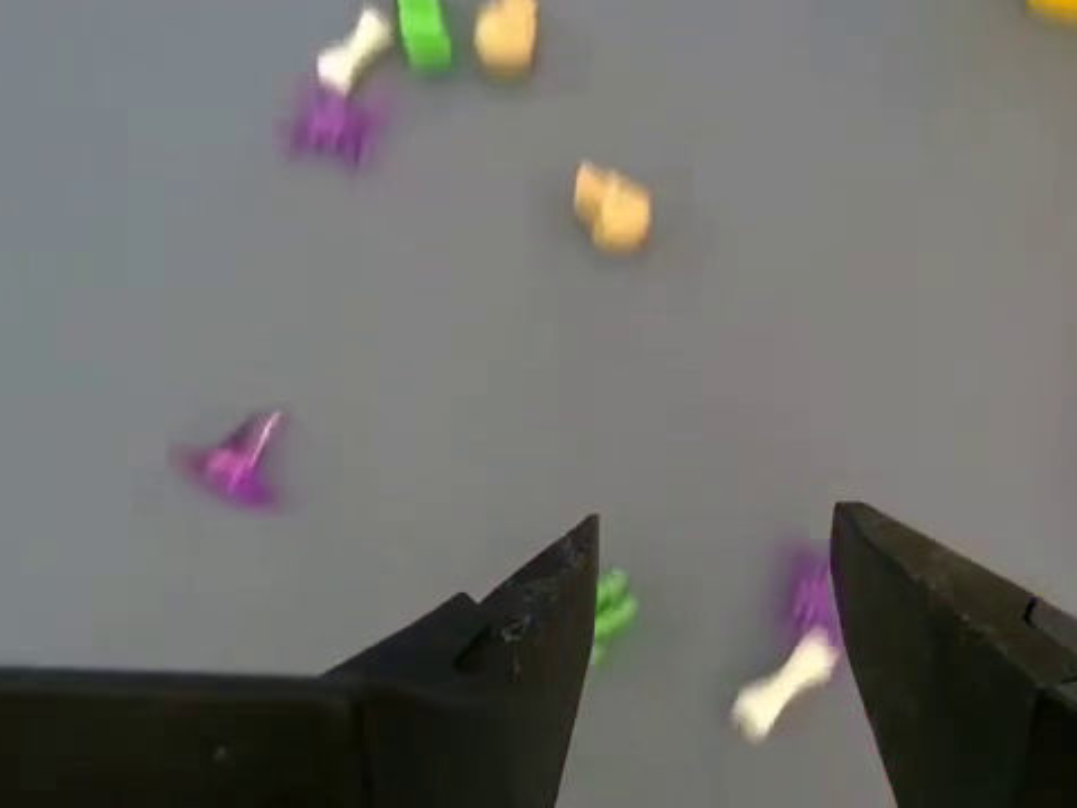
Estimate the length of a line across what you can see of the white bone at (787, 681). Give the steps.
Real size ≈ 2.7 cm
Endpoints: (739, 725), (829, 645)
Size in the image = sqrt((829 - 739)^2 + (725 - 645)^2) = 120 px
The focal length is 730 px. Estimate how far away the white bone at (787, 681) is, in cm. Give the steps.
Depth = focal length * real size / size in the image = 730 * 2.7 / 120 = 16.4 cm
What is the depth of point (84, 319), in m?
0.17
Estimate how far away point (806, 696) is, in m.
0.17
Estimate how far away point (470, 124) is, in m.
0.20
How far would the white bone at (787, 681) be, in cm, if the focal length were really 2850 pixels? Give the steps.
Depth = focal length * real size / size in the image = 2850 * 2.7 / 120 = 64.1 cm
